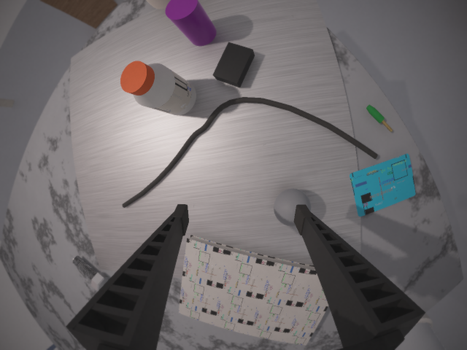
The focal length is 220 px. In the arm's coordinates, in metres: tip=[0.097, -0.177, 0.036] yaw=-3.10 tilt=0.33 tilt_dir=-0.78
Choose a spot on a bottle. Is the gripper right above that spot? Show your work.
Bottle: pixel (158, 87)
Spot straight below the gripper: (256, 191)
Gap right in the image ≈ -0.081 m
Gap up in the image ≈ 0.105 m
Image right, in the arm's axes = (cos(yaw), sin(yaw)) = (cos(-3.10), sin(-3.10)) = (-0.999, -0.042)
Image up, in the arm's axes = (-sin(yaw), cos(yaw)) = (0.042, -0.999)
Move = gap right * image right + gap up * image up = -0.081 * (-0.999, -0.042) + 0.105 * (0.042, -0.999) = (0.085, -0.101) m
New position = tip + move = (0.097, -0.177) + (0.085, -0.101) = (0.182, -0.278) m
Length of the move = sqrt(0.085^2 + (-0.101)^2) = 0.132 m
Lined up (within 0.02 m)? 0.132 >= 0.02, so no
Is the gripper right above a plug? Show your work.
Plug: pixel (378, 117)
Spot straight below the gripper: (256, 191)
Gap right in the image ≈ 0.141 m
Gap up in the image ≈ 0.090 m
Image right, in the arm's axes = (cos(yaw), sin(yaw)) = (cos(-3.10), sin(-3.10)) = (-0.999, -0.042)
Image up, in the arm's axes = (-sin(yaw), cos(yaw)) = (0.042, -0.999)
Move = gap right * image right + gap up * image up = 0.141 * (-0.999, -0.042) + 0.090 * (0.042, -0.999) = (-0.137, -0.096) m
New position = tip + move = (0.097, -0.177) + (-0.137, -0.096) = (-0.040, -0.273) m
Length of the move = sqrt((-0.137)^2 + (-0.096)^2) = 0.167 m
Lined up (within 0.02 m)? 0.167 >= 0.02, so no
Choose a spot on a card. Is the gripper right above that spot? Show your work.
Card: pixel (382, 184)
Spot straight below the gripper: (256, 191)
Gap right in the image ≈ 0.152 m
Gap up in the image ≈ 0.013 m
Image right, in the arm's axes = (cos(yaw), sin(yaw)) = (cos(-3.10), sin(-3.10)) = (-0.999, -0.042)
Image up, in the arm's axes = (-sin(yaw), cos(yaw)) = (0.042, -0.999)
Move = gap right * image right + gap up * image up = 0.152 * (-0.999, -0.042) + 0.013 * (0.042, -0.999) = (-0.151, -0.019) m
New position = tip + move = (0.097, -0.177) + (-0.151, -0.019) = (-0.054, -0.196) m
Length of the move = sqrt((-0.151)^2 + (-0.019)^2) = 0.152 m
Lined up (within 0.02 m)? 0.152 >= 0.02, so no
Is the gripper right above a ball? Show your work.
Ball: pixel (289, 205)
Spot straight below the gripper: (256, 191)
Gap right in the image ≈ 0.037 m
Gap up in the image ≈ -0.005 m
Image right, in the arm's axes = (cos(yaw), sin(yaw)) = (cos(-3.10), sin(-3.10)) = (-0.999, -0.042)
Image up, in the arm's axes = (-sin(yaw), cos(yaw)) = (0.042, -0.999)
Move = gap right * image right + gap up * image up = 0.037 * (-0.999, -0.042) + (-0.005) * (0.042, -0.999) = (-0.037, 0.003) m
New position = tip + move = (0.097, -0.177) + (-0.037, 0.003) = (0.060, -0.174) m
Length of the move = sqrt((-0.037)^2 + 0.003^2) = 0.037 m
Lined up (within 0.02 m)? 0.037 >= 0.02, so no
